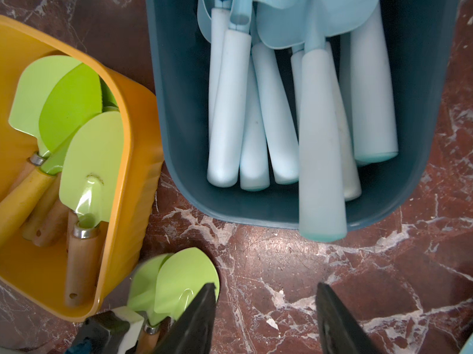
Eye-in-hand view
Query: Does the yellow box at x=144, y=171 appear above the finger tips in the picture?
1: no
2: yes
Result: 2
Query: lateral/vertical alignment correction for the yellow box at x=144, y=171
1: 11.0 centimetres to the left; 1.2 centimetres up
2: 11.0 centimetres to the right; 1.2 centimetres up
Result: 1
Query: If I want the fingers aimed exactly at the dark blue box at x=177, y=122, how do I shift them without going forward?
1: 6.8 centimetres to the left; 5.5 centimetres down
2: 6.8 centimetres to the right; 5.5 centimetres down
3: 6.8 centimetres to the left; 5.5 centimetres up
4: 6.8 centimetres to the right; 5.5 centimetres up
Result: 3
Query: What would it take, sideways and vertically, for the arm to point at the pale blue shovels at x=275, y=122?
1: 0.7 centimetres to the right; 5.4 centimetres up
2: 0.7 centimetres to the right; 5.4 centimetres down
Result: 1
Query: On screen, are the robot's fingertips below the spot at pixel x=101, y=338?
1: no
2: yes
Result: 1
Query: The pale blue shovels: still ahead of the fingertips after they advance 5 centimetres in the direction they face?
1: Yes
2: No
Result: 1
